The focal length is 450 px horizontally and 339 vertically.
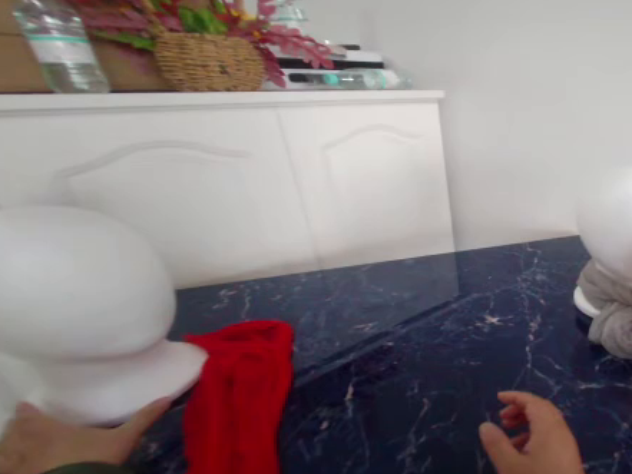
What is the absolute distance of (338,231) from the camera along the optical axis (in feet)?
3.75

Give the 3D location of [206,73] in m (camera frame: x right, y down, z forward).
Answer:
(-0.160, -0.351, 0.878)

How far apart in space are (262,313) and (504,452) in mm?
542

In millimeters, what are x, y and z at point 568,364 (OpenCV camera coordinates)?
(289, 216, 505)

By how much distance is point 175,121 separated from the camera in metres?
0.93

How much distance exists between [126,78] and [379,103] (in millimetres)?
421

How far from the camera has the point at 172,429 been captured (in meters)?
0.63

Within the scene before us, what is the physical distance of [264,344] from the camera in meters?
0.69

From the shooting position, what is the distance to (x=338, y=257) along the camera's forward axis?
3.821 feet

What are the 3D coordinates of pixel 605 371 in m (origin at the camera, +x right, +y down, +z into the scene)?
(0.322, 0.223, 0.472)

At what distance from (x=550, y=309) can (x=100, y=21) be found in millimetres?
919

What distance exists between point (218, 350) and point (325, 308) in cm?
16.6

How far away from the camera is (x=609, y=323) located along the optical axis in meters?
0.49

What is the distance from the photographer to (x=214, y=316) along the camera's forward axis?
0.85 metres

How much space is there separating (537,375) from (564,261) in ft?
1.26

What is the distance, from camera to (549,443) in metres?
0.33

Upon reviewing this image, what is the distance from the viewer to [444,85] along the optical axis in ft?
3.56
